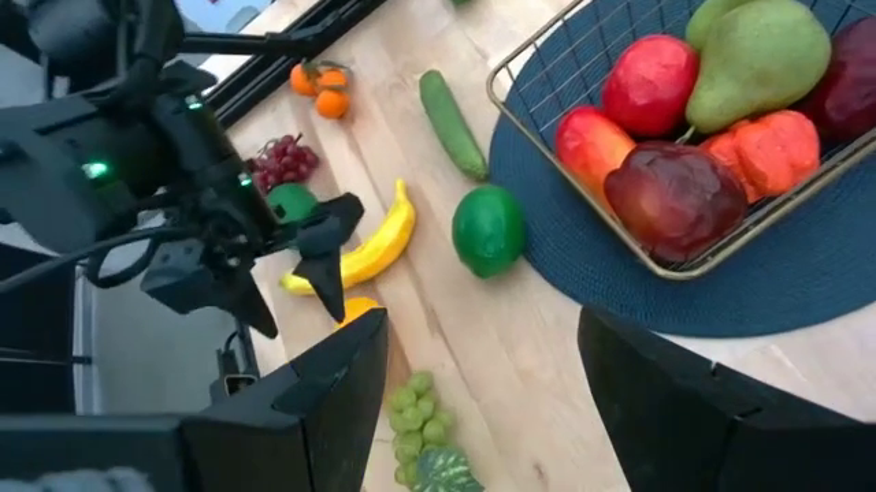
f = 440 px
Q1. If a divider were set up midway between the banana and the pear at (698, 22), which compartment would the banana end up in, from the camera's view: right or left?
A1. left

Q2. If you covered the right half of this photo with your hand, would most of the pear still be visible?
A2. no

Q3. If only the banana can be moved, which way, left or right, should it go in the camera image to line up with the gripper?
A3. right

